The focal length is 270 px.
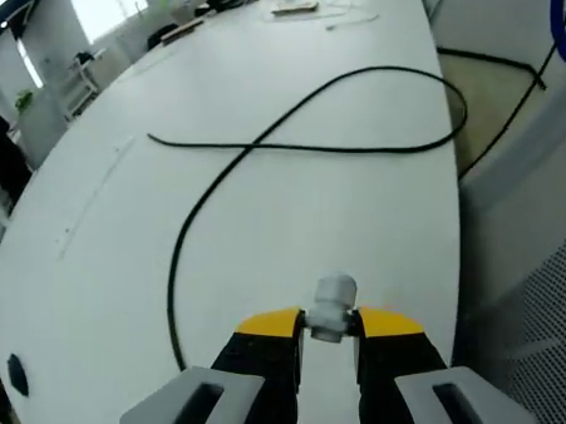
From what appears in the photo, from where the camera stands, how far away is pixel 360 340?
0.087m

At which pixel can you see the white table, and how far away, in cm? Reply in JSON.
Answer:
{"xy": [236, 251], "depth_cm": 26.6}

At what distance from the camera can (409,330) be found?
82 millimetres

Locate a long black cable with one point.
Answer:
[299,147]

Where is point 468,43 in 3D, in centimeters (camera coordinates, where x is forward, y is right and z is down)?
(146.6, 149.9, -140.8)

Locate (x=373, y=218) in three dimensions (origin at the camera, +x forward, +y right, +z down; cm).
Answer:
(24.6, 8.7, 0.7)

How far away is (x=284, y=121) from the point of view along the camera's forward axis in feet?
1.201

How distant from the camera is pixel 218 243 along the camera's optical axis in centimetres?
27.8

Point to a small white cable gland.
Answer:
[334, 294]

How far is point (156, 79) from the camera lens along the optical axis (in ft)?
2.139

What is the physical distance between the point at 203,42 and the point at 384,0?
0.662 metres

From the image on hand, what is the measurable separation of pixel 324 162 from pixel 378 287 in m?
0.158

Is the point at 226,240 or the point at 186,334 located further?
the point at 226,240

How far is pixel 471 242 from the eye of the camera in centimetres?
21.0

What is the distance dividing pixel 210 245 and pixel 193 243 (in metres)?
0.022

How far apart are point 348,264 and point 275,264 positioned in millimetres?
68

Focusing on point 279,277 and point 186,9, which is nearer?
point 279,277

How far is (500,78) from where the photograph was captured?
1.385 metres

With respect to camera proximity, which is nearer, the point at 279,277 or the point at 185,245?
the point at 279,277

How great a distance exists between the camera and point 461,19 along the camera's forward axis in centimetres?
133.4
